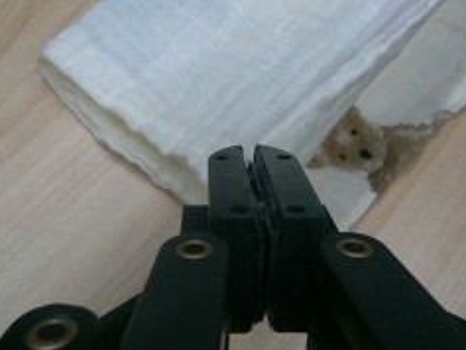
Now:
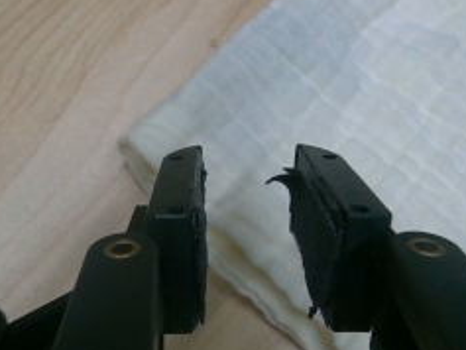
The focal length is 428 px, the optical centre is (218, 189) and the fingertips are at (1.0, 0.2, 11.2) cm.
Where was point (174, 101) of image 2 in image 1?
[76, 23]
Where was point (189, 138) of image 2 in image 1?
[87, 49]
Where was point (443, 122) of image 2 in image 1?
[292, 37]
